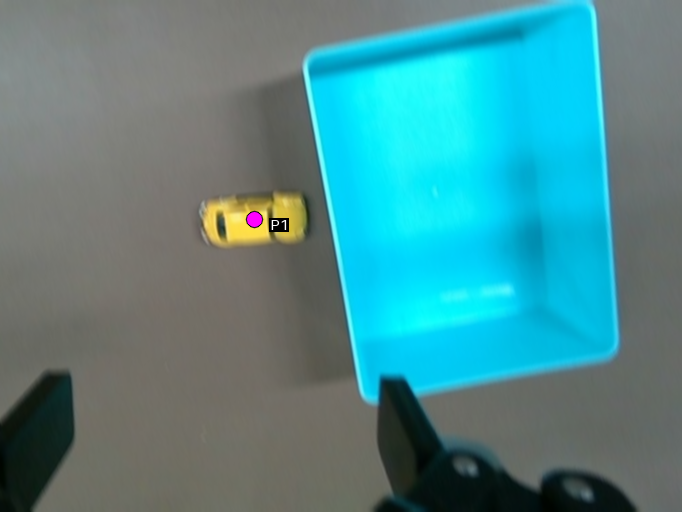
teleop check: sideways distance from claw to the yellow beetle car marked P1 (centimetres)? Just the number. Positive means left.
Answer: -0.3
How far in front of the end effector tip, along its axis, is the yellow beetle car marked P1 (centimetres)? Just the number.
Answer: 36.4
